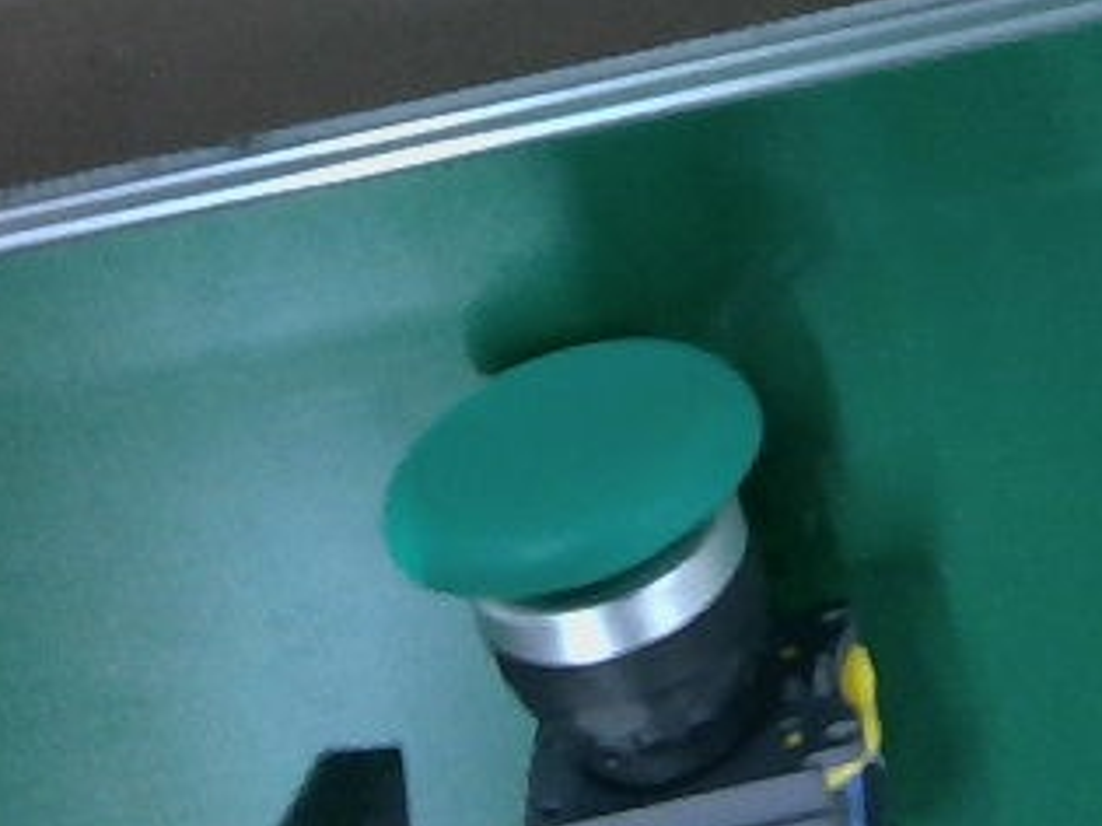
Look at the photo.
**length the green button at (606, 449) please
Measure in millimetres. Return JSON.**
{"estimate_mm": 40}

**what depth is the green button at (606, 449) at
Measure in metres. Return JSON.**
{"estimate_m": 0.166}

